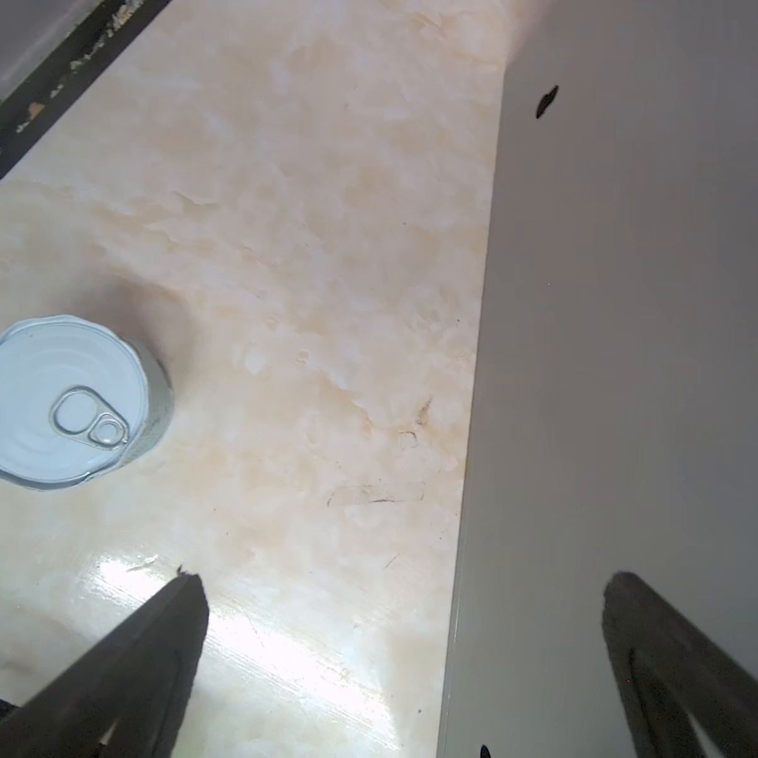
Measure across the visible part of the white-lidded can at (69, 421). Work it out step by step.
Actual size: about 7.4 cm
Opposite edges: (26, 320), (93, 477)
Size in pixels = sqrt((93 - 26)^2 + (477 - 320)^2) = 171 px
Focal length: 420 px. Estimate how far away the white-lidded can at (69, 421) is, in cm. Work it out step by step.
Distance = focal length * actual size / size in pixels = 420 * 7.4 / 171 = 18.2 cm
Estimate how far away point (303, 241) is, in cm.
29.4
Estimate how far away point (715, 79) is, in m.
0.167
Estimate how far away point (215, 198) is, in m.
0.279
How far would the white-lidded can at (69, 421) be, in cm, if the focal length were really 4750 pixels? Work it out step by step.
Distance = focal length * actual size / size in pixels = 4750 * 7.4 / 171 = 205.6 cm
